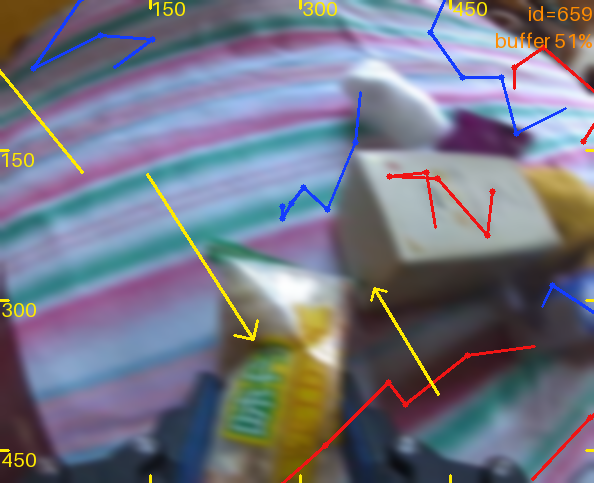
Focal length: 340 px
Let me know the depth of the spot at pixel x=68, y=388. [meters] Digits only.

0.12

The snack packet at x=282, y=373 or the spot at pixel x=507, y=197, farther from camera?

spot at pixel x=507, y=197

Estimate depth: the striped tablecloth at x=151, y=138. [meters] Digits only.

0.20

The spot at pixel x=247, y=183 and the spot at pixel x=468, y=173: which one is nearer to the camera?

spot at pixel x=468, y=173

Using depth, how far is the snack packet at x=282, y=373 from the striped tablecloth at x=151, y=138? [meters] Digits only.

0.17

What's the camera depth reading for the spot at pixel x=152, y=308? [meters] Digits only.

0.14

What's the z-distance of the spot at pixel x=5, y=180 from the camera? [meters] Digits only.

0.17

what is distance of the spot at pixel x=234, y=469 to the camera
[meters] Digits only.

0.08

